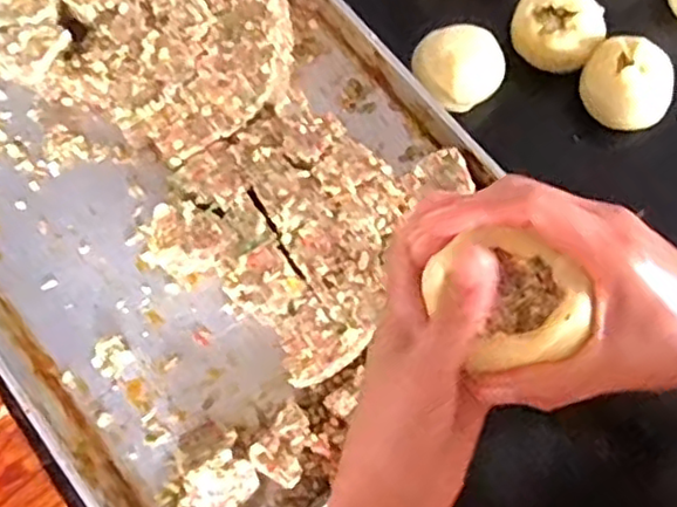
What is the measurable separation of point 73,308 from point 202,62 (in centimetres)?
23.5

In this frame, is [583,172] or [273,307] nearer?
[273,307]

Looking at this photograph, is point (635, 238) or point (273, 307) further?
point (273, 307)

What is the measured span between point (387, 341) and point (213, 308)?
0.338m

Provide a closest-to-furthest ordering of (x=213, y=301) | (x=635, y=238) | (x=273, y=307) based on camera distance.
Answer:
1. (x=635, y=238)
2. (x=273, y=307)
3. (x=213, y=301)

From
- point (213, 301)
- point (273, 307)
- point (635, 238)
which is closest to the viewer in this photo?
point (635, 238)

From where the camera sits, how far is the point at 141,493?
60.4cm

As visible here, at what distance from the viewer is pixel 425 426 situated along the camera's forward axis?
30.9 cm

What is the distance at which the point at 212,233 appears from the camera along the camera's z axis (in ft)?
1.943

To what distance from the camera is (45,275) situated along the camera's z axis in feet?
2.127

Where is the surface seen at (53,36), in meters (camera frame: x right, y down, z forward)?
(-0.245, -0.187, 0.640)

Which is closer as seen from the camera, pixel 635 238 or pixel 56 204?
pixel 635 238

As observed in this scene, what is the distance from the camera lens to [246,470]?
1.866ft

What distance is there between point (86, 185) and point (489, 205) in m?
0.462

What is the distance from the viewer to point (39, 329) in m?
0.634

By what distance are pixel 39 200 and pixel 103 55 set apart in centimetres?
14.2

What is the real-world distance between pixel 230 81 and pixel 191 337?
0.219 metres

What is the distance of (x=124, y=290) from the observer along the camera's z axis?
0.644 m

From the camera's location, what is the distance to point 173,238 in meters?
0.593

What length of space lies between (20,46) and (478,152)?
1.310ft

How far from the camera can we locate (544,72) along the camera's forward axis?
0.668 m

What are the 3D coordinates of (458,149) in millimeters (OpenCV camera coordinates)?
(102, -89, 618)

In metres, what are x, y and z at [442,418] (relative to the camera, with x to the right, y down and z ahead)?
(0.043, 0.068, 0.312)
